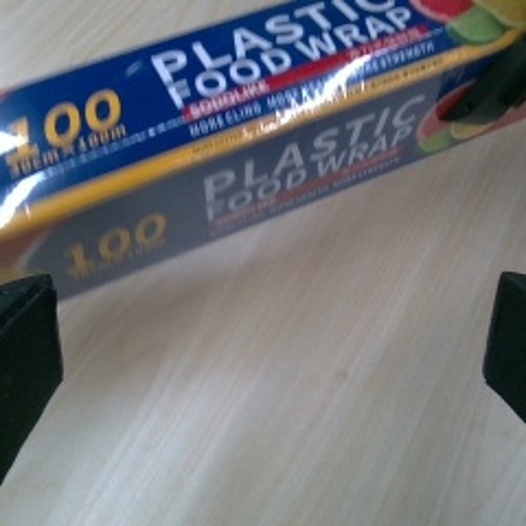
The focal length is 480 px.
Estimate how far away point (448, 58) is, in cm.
15.3
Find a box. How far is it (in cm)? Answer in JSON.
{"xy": [97, 169], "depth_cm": 13.8}
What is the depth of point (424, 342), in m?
0.25
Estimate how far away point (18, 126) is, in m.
0.14
